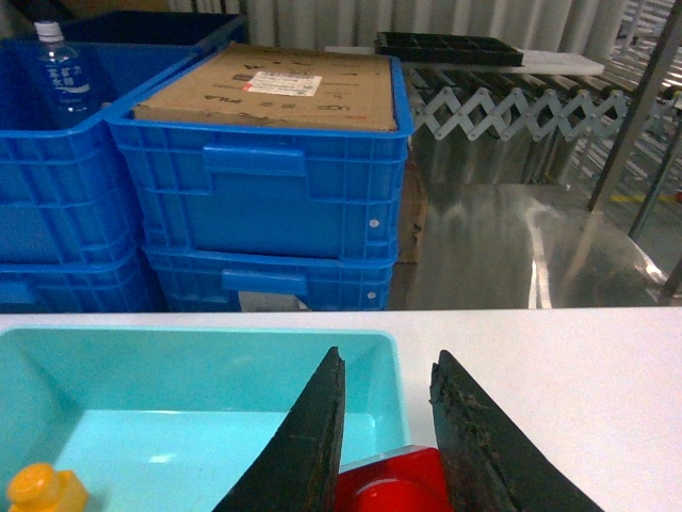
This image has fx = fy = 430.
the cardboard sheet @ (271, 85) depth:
0.60 m
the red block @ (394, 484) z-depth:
0.09 m
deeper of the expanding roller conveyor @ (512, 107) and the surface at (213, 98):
the expanding roller conveyor @ (512, 107)
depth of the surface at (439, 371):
0.09 m
